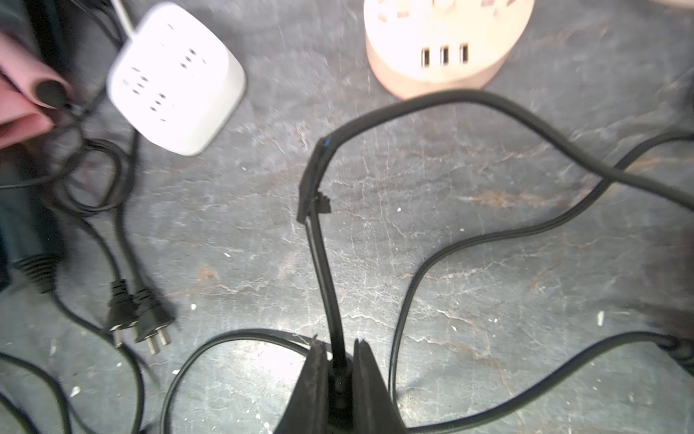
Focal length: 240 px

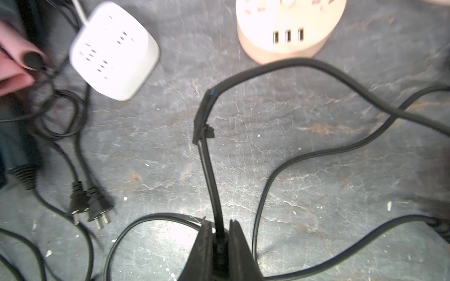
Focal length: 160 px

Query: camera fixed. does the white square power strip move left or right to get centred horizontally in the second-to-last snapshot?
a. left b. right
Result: b. right
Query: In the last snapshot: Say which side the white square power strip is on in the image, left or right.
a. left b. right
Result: a. left
